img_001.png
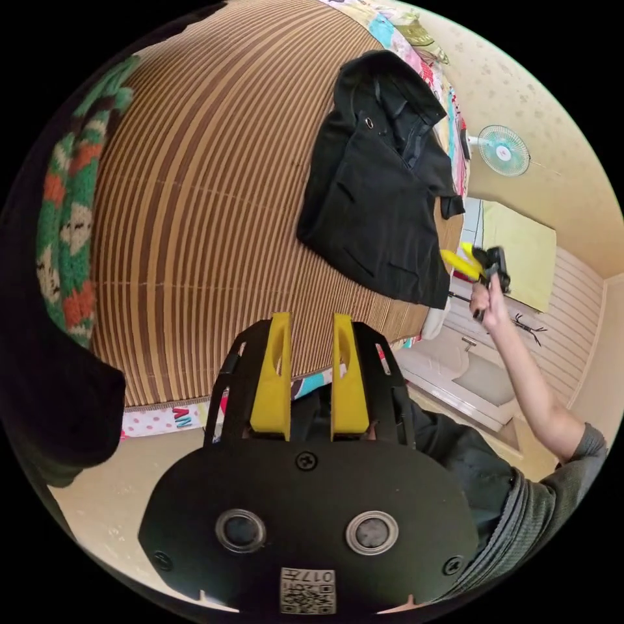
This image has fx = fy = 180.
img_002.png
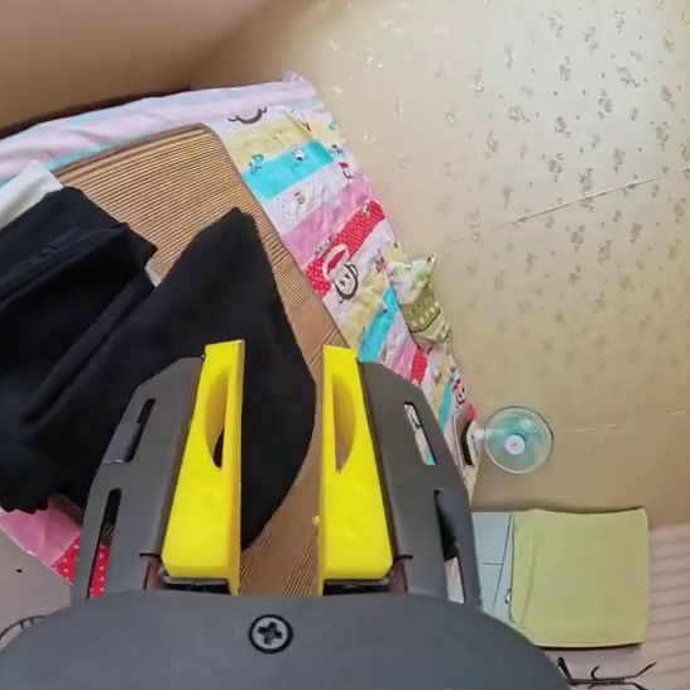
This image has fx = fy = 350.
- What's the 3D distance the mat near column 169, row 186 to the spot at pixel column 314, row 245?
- 0.485 m
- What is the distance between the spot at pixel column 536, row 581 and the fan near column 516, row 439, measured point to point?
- 1.217 m
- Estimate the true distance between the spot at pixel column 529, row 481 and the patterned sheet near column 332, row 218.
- 2.199 m
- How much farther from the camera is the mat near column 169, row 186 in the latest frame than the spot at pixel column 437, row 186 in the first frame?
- 0.251 m
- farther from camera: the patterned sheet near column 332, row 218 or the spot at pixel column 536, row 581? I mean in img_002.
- the spot at pixel column 536, row 581
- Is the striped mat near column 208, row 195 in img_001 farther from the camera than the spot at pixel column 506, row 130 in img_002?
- no
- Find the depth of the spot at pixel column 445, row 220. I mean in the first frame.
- 0.607 m
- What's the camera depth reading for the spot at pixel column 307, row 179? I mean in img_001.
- 0.183 m
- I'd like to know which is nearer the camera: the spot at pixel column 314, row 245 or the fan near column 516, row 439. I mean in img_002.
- the spot at pixel column 314, row 245
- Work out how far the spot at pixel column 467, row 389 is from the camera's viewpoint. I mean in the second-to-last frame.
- 1.793 m
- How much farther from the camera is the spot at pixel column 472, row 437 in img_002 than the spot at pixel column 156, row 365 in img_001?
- 1.730 m
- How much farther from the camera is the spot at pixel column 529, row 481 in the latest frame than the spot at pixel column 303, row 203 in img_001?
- 2.036 m
